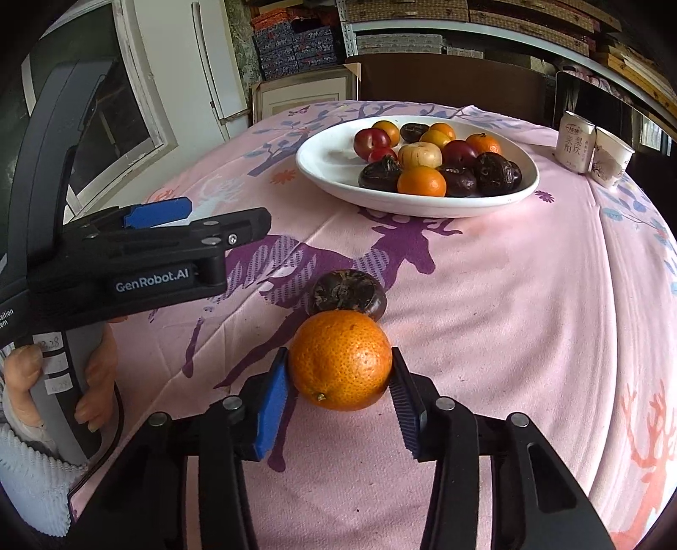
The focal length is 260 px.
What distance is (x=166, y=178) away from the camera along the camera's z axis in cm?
99.1

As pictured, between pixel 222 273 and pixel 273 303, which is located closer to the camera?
pixel 222 273

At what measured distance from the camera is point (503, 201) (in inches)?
5.89

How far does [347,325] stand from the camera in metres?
0.104

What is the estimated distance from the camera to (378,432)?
0.110 meters

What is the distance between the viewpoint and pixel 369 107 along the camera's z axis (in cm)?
46.5

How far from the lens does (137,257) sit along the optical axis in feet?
0.217

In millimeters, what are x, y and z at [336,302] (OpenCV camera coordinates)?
(-2, 7, 138)

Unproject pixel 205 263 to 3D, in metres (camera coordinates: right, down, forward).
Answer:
(-0.046, -0.009, 0.081)

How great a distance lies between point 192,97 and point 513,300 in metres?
1.512

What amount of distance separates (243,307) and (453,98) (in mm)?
1153

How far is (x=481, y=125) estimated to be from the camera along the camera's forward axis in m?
0.348

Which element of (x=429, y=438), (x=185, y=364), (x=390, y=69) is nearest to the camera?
(x=429, y=438)

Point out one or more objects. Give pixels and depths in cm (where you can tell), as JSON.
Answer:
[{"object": "white plate", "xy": [330, 169], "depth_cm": 26.0}, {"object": "drink can", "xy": [576, 142]}, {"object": "dark water chestnut", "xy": [347, 292]}, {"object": "orange", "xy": [341, 360], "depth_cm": 9.6}, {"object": "paper cup", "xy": [612, 159]}]

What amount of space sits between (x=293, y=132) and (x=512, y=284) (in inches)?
17.48

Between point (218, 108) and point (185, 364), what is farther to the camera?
point (218, 108)

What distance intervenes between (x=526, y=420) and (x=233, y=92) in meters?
1.662

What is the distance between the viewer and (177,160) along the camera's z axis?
100.9cm
